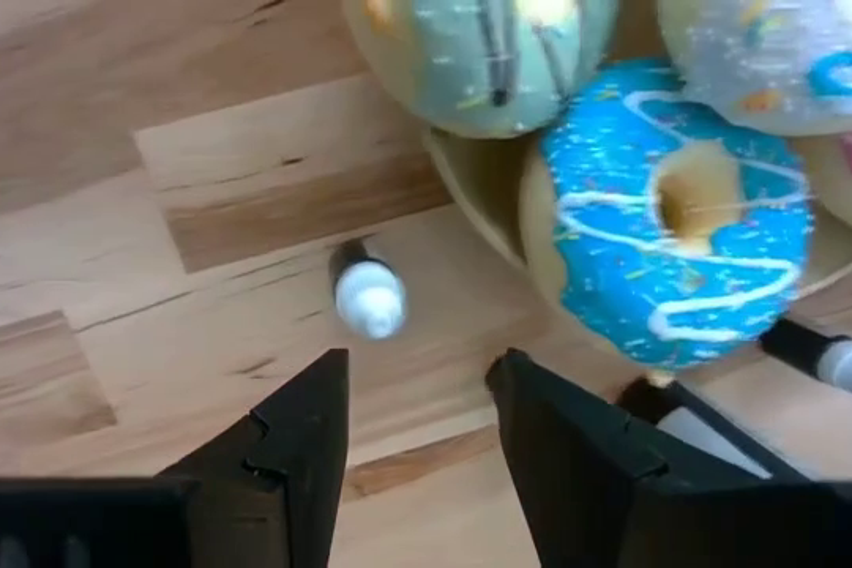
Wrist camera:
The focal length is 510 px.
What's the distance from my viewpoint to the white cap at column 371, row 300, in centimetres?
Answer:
approximately 13 centimetres
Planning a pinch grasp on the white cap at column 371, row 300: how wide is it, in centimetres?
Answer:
approximately 2 centimetres
